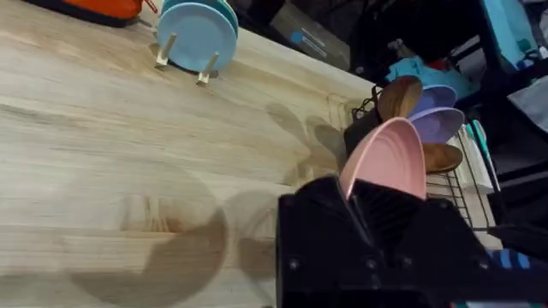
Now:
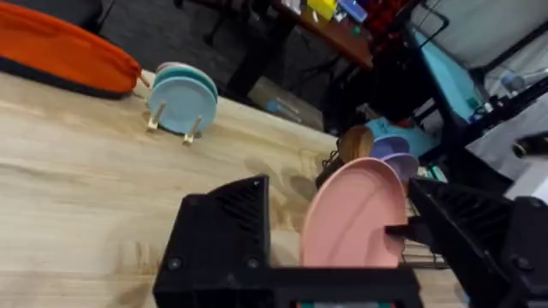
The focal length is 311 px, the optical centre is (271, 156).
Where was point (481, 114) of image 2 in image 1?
[533, 59]
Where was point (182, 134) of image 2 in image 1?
[196, 73]
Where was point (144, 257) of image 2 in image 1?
[153, 212]
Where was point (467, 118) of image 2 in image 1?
[514, 63]
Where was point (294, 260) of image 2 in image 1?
hidden
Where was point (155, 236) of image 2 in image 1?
[165, 190]
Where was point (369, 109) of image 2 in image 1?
[403, 46]
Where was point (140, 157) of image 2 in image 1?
[148, 99]
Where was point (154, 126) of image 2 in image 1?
[163, 61]
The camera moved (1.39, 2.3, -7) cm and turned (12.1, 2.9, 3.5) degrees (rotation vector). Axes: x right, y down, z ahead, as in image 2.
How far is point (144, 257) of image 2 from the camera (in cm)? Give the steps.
In image 1: (153, 212)
Lens distortion: small
With the camera's turn undone = (153, 212) rotated by (-12.1, -2.9, -3.5) degrees = (132, 294)
Parallax in y = 294 - 257 = 37 px
Pixels from centre = 294 - 156 = 138 px
Depth = (focal length * move down - pixels from centre * move ahead) / parallax = (311 * 2.3 - 138 * (-7)) / 37 = (715.3 - (-966)) / 37 = 1681.3 / 37 = 45.4 cm
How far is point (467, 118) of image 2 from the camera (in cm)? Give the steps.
In image 1: (514, 63)
Lens distortion: small
With the camera's turn undone = (514, 63) rotated by (-12.1, -2.9, -3.5) degrees = (476, 120)
Parallax in x = 476 - 467 = 9 px, too small to triangulate
Estimated depth ≈ 183.3 cm
